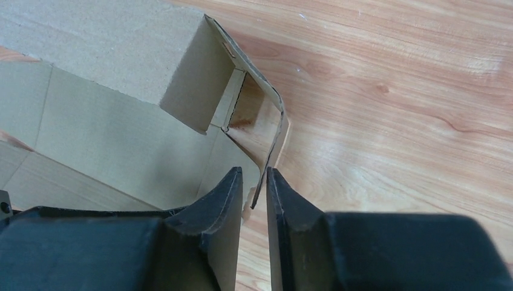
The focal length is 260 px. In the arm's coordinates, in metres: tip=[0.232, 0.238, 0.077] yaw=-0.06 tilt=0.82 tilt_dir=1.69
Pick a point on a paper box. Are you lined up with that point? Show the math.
Paper box: at (116, 110)
Spot straight below the gripper: (262, 160)
Gap right in the image ≈ -0.134 m
Gap up in the image ≈ 0.043 m
Image right, in the arm's axes = (cos(yaw), sin(yaw)) = (cos(-0.06), sin(-0.06)) = (0.998, -0.060)
Image up, in the arm's axes = (-sin(yaw), cos(yaw)) = (0.060, 0.998)
Move = gap right × image right + gap up × image up = -0.134 × (0.998, -0.060) + 0.043 × (0.060, 0.998) = (-0.131, 0.051) m
New position = tip + move = (0.232, 0.238) + (-0.131, 0.051) = (0.101, 0.289) m
Length of the move = √((-0.131)² + 0.051²) = 0.141 m
Lined up (within 0.02 m)? 0.141 ≥ 0.02, so no
